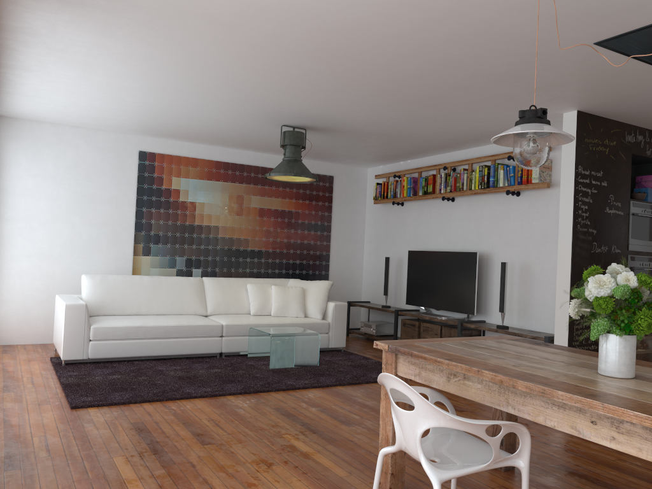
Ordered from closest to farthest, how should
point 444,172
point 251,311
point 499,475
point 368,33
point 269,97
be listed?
point 499,475 < point 368,33 < point 269,97 < point 251,311 < point 444,172

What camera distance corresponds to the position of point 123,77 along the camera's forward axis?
15.0ft

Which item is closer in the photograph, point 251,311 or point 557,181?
point 557,181

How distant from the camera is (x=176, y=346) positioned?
18.7ft

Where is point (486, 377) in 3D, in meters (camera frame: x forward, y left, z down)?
(2.19, -0.62, 0.52)

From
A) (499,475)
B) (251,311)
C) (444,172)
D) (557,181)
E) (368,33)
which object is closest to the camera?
(499,475)

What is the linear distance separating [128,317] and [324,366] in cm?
209

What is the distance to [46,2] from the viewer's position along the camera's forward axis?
3.19 metres

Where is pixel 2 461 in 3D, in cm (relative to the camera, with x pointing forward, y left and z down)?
(294, 168, 113)

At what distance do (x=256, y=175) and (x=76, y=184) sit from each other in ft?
7.40

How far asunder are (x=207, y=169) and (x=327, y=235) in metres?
1.99

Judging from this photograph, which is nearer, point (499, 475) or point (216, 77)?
point (499, 475)

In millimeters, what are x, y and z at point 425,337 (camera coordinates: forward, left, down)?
(6775, -1196, 1112)

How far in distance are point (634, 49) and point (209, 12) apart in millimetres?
2632

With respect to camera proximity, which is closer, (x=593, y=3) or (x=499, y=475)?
(x=593, y=3)

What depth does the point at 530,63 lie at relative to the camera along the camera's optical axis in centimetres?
379

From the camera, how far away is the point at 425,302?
6.99m

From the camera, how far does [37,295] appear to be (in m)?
6.36

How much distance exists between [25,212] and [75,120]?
118 cm

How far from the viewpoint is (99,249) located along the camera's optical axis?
6689 millimetres

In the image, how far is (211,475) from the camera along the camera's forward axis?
114 inches

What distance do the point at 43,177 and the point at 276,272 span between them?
3112 millimetres

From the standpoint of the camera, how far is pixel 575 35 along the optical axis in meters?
3.29
